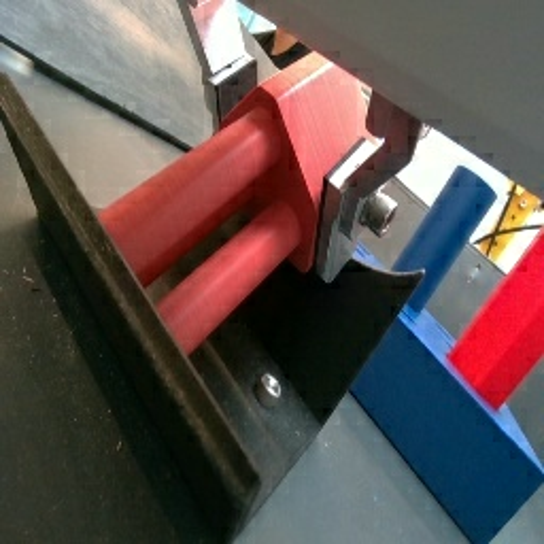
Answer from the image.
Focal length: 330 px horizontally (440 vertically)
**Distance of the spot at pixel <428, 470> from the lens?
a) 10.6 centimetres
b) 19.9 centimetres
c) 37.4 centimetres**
b

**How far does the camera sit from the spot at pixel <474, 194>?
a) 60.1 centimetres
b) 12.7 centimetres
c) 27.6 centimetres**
c

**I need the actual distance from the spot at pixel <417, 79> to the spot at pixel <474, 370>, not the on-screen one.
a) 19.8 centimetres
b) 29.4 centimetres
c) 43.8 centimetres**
a

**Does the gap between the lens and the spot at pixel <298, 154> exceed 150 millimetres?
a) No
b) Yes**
a

